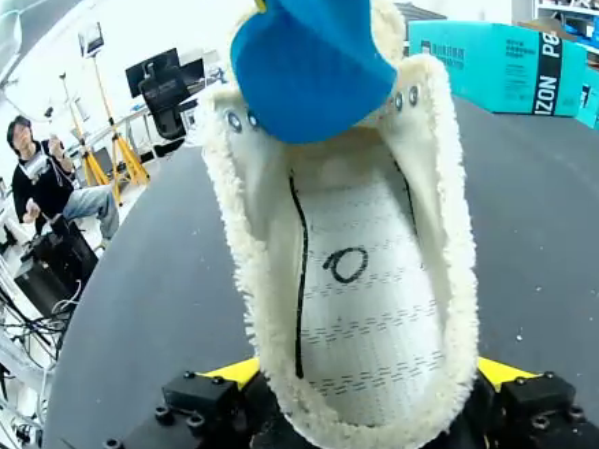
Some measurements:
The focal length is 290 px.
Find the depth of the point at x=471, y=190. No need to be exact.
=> Looks like 7 in.
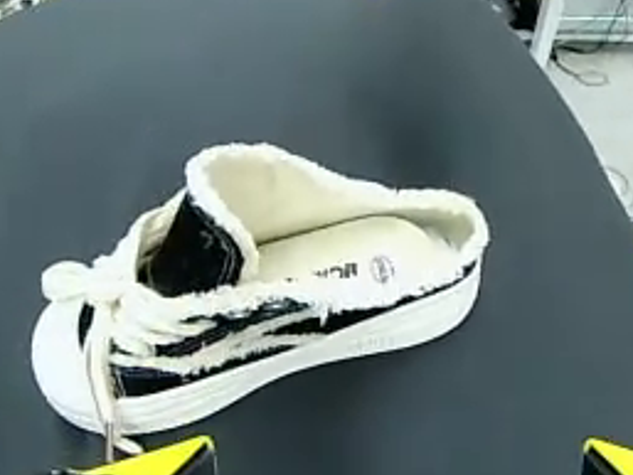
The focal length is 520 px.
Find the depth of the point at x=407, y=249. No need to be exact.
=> Looks like 11 in.
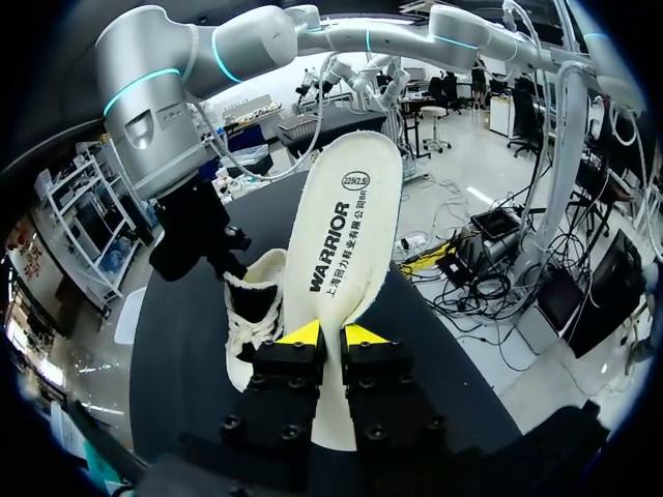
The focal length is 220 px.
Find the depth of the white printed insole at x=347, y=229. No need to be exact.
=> Looks like 5 in.
